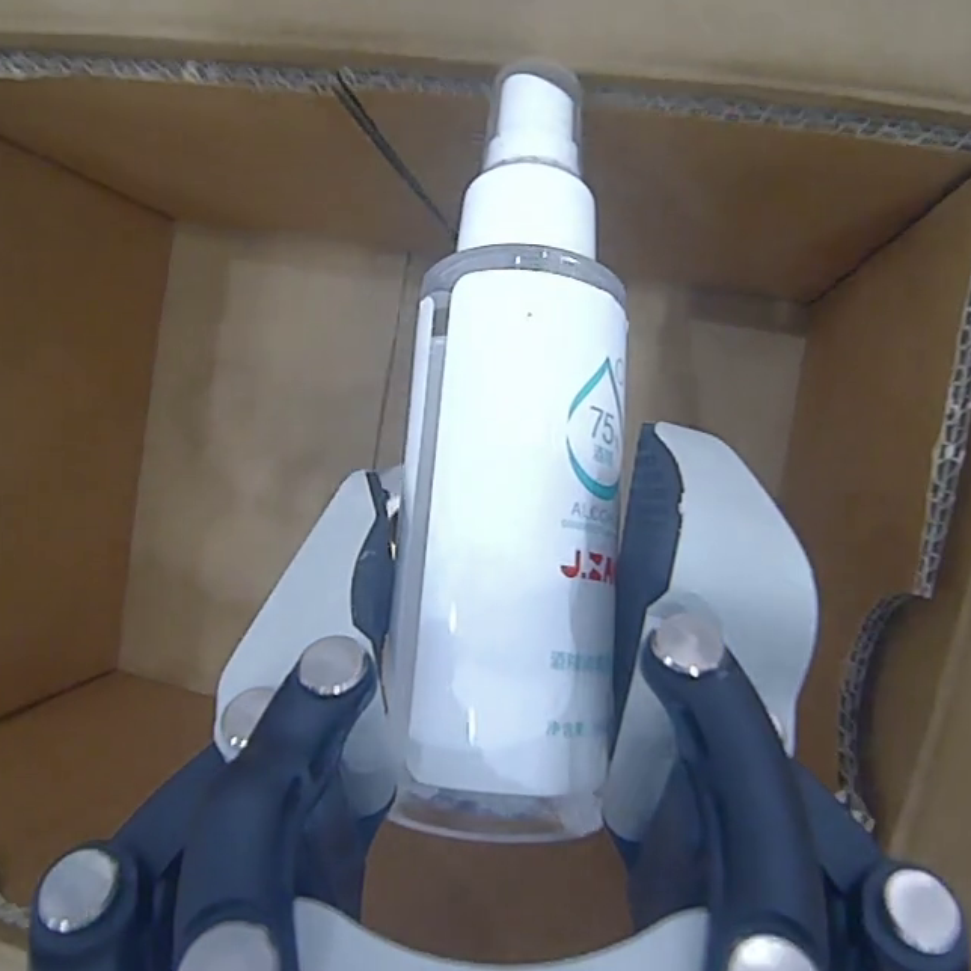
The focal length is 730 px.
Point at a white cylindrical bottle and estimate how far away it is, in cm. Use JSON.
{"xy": [514, 448], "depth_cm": 11.2}
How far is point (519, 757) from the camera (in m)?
0.103
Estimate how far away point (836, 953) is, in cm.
6.8
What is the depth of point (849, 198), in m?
0.179
